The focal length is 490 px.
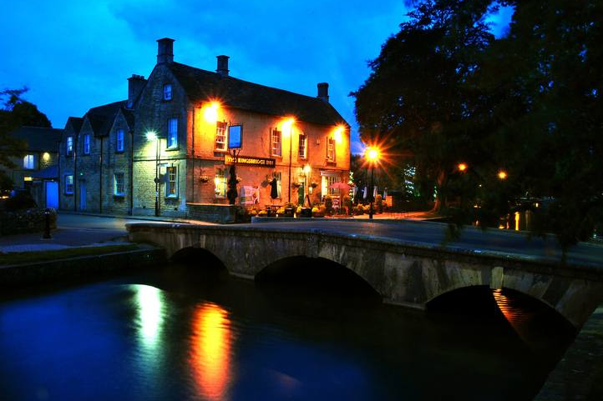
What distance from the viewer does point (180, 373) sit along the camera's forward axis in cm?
904

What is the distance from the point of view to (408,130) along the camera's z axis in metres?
33.6

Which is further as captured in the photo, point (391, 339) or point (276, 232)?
point (276, 232)

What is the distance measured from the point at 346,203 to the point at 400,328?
22.8 m

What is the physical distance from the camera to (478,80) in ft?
15.7

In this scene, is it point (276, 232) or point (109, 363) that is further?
point (276, 232)

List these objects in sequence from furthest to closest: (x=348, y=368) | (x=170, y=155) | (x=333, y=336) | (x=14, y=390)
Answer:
(x=170, y=155), (x=333, y=336), (x=348, y=368), (x=14, y=390)

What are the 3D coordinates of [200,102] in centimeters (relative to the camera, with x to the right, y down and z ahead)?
(-630, -611, 3050)

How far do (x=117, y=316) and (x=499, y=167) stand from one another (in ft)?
35.1

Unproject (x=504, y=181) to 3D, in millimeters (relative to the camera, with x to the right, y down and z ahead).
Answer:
(1794, -170, 4338)

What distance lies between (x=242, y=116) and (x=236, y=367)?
84.0ft

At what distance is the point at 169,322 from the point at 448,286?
6854 mm

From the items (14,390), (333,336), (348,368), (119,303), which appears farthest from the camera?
(119,303)

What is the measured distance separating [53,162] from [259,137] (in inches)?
1217

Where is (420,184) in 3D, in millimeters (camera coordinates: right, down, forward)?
(1057, -141, 4359)

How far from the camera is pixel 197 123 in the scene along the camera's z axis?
30.4 m

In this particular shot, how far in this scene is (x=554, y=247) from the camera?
1190 cm

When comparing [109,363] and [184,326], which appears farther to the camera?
[184,326]

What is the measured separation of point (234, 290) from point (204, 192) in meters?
16.1

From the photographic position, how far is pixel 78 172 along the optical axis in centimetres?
3945

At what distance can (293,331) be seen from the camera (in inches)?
460

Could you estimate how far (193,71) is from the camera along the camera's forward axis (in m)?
33.2

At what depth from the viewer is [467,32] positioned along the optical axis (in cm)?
541
